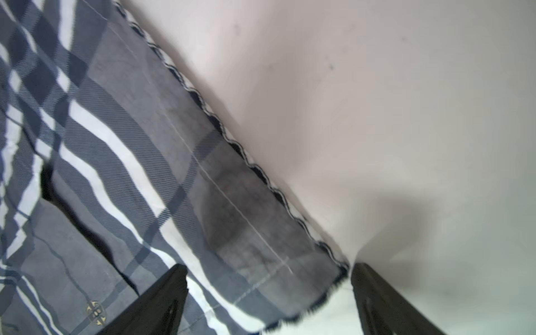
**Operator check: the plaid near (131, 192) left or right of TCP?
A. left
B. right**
A

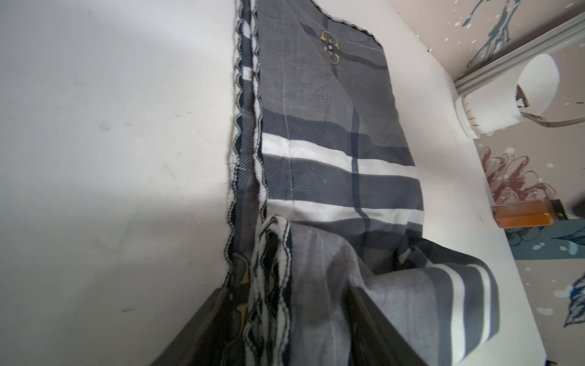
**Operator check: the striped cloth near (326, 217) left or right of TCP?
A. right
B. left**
A

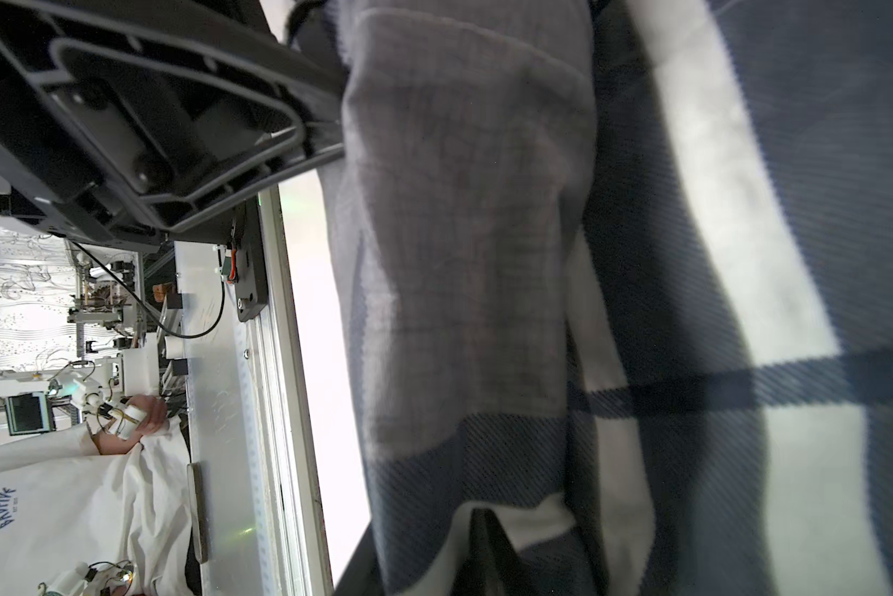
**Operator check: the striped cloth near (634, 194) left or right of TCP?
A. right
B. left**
A

